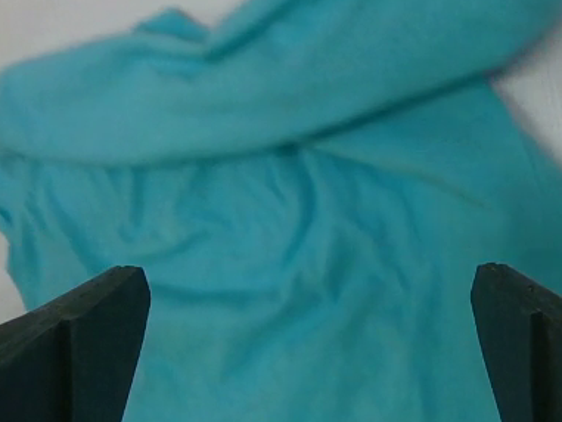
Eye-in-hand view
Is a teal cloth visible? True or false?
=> True.
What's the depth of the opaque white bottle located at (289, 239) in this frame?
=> No opaque white bottle in this image.
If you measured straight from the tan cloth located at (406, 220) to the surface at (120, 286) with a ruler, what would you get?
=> No tan cloth in this image.
